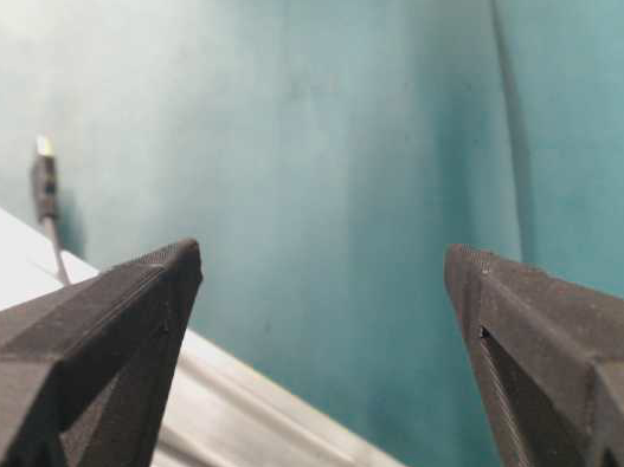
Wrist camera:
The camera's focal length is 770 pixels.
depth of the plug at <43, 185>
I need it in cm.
39.4 centimeters
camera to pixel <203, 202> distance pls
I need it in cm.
40.9 centimeters
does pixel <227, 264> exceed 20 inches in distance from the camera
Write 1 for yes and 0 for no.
0
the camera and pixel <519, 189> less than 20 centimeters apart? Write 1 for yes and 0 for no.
0
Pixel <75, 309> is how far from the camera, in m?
0.104 meters
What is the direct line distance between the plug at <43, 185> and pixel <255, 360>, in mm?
140 millimeters
